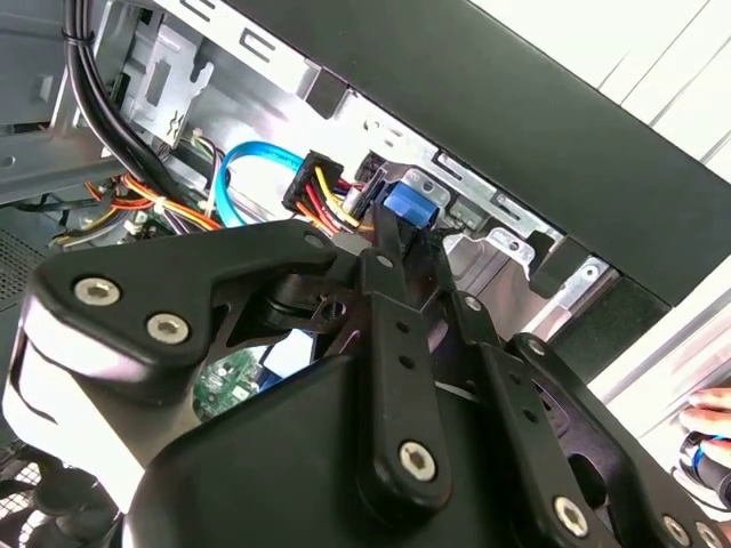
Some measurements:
What's the camera depth reading for the disk at (410, 208)?
15.5 cm
From this vantage point, how far off is point (37, 292)?
6.4 cm
Between the disk at (410, 208) and point (199, 184), how far is it?
23.3 cm
Depth of point (105, 113) from the viewer?
20.9 cm
Pick the farther one: point (153, 260) or point (706, 26).
point (706, 26)
which one closer to camera, point (567, 254) or point (54, 493)?
point (567, 254)
